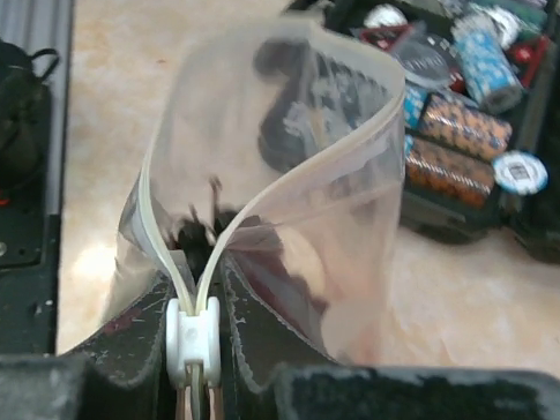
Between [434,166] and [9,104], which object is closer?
[9,104]

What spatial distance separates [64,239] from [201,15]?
12.15 inches

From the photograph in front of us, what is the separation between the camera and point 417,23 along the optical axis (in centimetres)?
50.2

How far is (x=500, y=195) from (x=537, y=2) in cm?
24.1

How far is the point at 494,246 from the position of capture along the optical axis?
18.37 inches

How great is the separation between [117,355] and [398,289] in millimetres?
386

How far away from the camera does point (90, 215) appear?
43.6 cm

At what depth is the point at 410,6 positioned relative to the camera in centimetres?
52.4

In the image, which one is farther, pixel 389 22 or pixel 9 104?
pixel 389 22

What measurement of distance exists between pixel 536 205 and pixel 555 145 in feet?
0.223

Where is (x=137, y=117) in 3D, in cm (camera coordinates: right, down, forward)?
(-14.5, -9.5, 49.3)

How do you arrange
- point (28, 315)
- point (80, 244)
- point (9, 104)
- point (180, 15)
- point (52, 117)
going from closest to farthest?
point (9, 104) < point (28, 315) < point (80, 244) < point (52, 117) < point (180, 15)

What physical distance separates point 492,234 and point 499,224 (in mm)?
56

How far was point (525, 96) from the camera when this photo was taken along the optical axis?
0.482m

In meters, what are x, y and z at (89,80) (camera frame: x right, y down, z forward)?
(-0.204, -0.139, 0.510)

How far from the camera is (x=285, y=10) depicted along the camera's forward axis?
0.567 meters

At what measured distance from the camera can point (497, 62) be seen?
0.461 metres

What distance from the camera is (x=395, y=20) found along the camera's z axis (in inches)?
20.15

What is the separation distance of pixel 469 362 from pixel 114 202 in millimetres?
326

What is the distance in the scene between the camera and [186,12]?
1.868ft

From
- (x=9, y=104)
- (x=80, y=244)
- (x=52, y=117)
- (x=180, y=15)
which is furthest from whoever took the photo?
(x=180, y=15)

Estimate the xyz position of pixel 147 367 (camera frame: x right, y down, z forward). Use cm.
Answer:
(-1.9, 2.2, 6.8)

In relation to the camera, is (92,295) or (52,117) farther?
(52,117)
